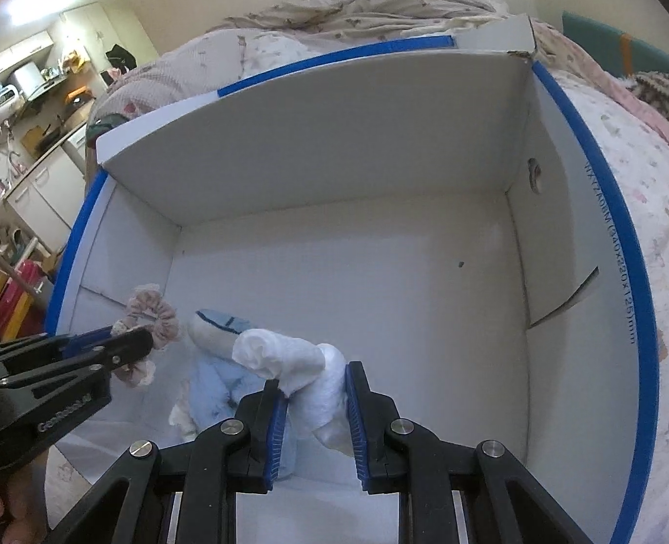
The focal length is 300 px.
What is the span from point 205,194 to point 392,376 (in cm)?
21.7

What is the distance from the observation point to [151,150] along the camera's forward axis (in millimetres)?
192

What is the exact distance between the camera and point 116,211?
0.22 meters

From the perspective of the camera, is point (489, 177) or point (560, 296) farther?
point (489, 177)

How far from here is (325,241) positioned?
0.24 m

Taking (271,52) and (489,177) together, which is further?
(271,52)

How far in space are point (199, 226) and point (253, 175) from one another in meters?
0.11

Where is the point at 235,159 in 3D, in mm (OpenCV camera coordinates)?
(-73, -86, 206)

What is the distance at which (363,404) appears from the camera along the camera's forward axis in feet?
0.28

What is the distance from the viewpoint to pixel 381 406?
86mm

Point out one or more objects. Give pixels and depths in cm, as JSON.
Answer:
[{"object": "white plush", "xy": [294, 355], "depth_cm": 10.3}]

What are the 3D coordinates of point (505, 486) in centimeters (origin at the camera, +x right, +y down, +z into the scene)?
(4.2, 4.9, 4.9)

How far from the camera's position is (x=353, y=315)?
0.20 m

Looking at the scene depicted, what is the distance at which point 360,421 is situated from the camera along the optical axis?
79 millimetres

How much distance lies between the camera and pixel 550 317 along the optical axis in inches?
5.30

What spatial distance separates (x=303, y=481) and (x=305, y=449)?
2.3 cm

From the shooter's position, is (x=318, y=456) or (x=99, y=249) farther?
(x=99, y=249)

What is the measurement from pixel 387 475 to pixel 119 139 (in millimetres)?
328
